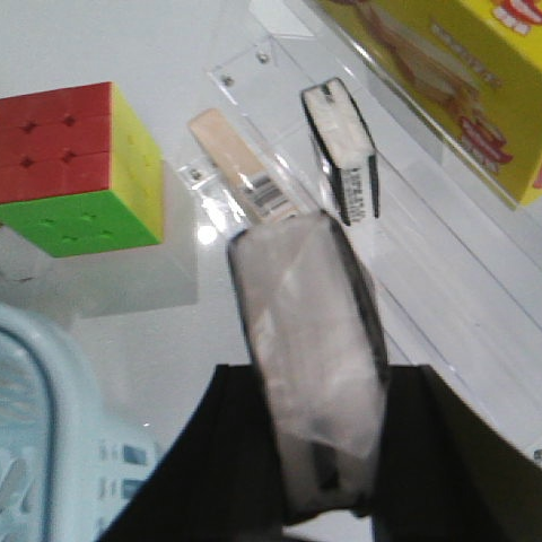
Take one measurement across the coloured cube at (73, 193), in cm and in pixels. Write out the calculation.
Real size ≈ 12.2 cm
Opposite edges: (59, 89), (82, 253)
Size in the image = √((82 - 59)² + (253 - 89)²) = 166 px
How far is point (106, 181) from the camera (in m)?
0.361
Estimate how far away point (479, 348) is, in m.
0.393
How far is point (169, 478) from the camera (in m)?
0.082
